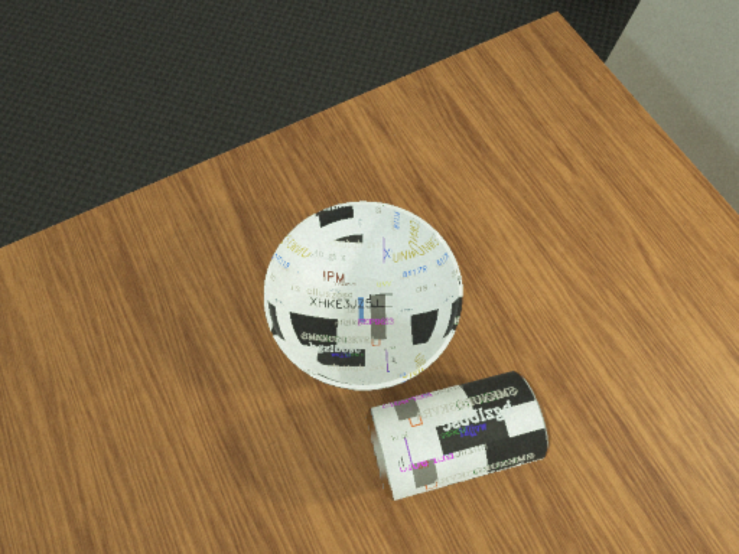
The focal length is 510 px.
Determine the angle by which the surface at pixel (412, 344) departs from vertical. 51 degrees
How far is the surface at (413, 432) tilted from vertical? 78 degrees
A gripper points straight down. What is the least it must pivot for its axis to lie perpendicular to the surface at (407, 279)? 35 degrees
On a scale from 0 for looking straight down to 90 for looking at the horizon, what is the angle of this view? 21 degrees
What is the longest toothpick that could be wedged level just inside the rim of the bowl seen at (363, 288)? 14.9 cm
